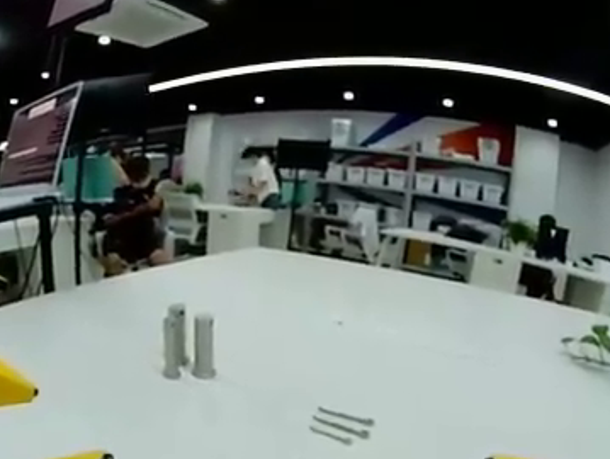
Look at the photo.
[request] What's farther from the viewpoint: point (89, 296) or point (349, 101)?
[reply] Point (349, 101).
[request] i need the depth for point (437, 232)
Give it in metres.
[reply] Approximately 5.02 meters.
[request] distance from camera to point (306, 118), in metres?
[reply] Approximately 5.94 meters.
